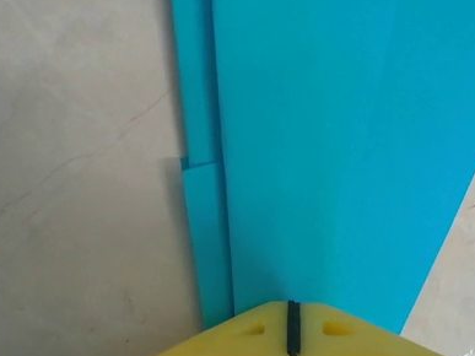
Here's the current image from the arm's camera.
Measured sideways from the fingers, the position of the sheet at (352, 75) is 1.2 cm to the right.
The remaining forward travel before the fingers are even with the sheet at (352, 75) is 2.8 cm.
